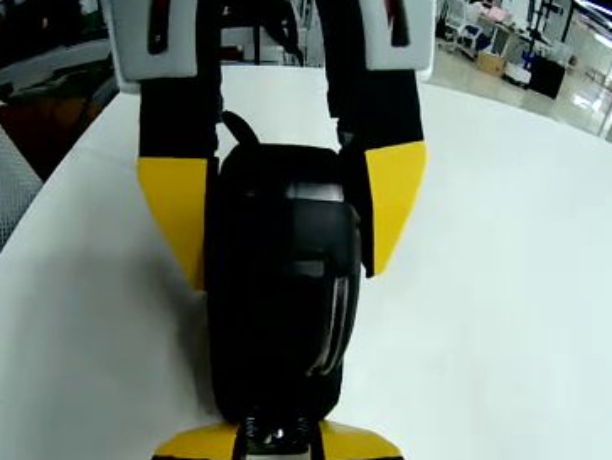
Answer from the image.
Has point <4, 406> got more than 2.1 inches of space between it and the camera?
Yes
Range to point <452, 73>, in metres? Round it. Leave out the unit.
3.14
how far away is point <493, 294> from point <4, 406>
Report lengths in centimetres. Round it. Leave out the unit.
27
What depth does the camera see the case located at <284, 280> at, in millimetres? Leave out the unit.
92
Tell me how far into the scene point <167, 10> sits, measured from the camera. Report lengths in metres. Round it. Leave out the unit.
0.08
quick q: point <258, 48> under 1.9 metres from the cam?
Yes
